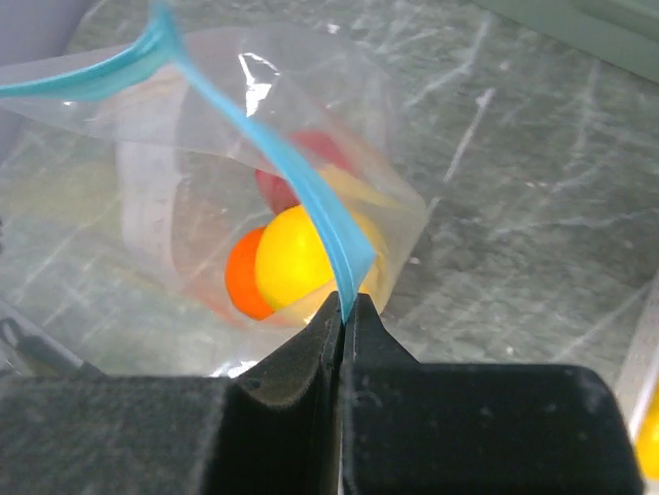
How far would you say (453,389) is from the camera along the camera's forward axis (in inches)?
1.28

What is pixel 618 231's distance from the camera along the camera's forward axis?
350mm

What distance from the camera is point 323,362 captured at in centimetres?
8.7

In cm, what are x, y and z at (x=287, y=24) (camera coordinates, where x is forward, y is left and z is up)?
(47.6, 4.3, 23.6)

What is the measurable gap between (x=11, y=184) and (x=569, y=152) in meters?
0.628

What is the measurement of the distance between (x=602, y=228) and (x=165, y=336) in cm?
42.7

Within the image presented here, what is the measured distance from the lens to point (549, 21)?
1.202ft

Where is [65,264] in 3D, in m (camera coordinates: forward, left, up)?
(0.528, 0.296, -0.019)

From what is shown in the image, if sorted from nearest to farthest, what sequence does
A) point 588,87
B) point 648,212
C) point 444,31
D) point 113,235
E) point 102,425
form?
point 102,425
point 648,212
point 588,87
point 444,31
point 113,235

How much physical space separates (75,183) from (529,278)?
0.506 metres

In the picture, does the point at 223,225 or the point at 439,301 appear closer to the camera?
the point at 439,301

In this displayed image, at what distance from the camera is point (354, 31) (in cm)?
45.5

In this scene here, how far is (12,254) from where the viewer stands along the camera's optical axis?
1.822ft

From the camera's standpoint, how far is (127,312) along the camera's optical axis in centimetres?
49.2

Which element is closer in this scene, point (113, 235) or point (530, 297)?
point (530, 297)

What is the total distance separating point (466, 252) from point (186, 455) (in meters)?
0.380

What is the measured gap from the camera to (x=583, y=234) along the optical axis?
35.8 cm
